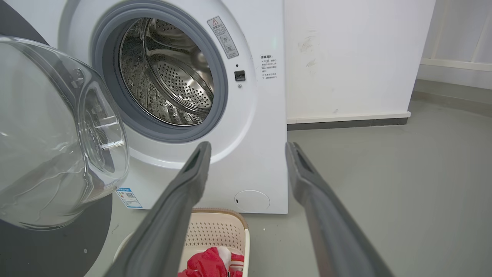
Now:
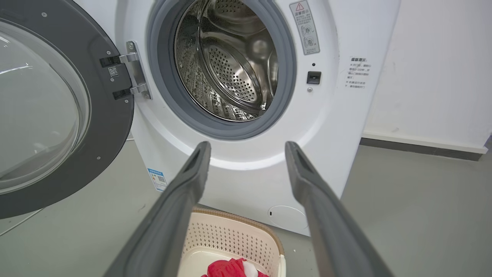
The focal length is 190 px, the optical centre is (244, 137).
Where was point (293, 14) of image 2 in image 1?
[211, 28]
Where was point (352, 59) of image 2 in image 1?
[261, 57]
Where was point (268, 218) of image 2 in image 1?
[235, 206]
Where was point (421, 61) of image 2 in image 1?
[342, 51]
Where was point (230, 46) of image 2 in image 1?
[177, 60]
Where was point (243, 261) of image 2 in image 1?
[218, 247]
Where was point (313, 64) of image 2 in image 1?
[237, 65]
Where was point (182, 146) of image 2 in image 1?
[144, 157]
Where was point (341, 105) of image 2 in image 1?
[264, 94]
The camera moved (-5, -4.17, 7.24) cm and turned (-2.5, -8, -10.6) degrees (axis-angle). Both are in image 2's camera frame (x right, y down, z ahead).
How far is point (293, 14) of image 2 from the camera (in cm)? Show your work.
In image 1: (211, 28)
Lens distortion: small
With the camera's turn undone = (211, 28) rotated by (2.5, 8, 10.6) degrees = (259, 16)
Disparity in x = 259 − 293 = -34 px
Pixels from centre = 259 − 244 = 15 px
Depth = (focal length × move right − pixels from centre × move ahead) ÷ disparity = (190 × (-5) − 15 × 7.24) ÷ (-34) = (-950 − 108.6) ÷ (-34) = -1058.6 ÷ (-34) = 31.1 cm
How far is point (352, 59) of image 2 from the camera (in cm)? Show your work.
In image 1: (261, 57)
Lens distortion: small
With the camera's turn undone = (261, 57) rotated by (2.5, 8, 10.6) degrees = (305, 52)
Disparity in x = 305 − 352 = -47 px
Pixels from centre = 305 − 244 = 61 px
Depth = (focal length × move right − pixels from centre × move ahead) ÷ disparity = (190 × (-5) − 61 × 7.24) ÷ (-47) = (-950 − 441.64) ÷ (-47) = -1391.64 ÷ (-47) = 29.6 cm
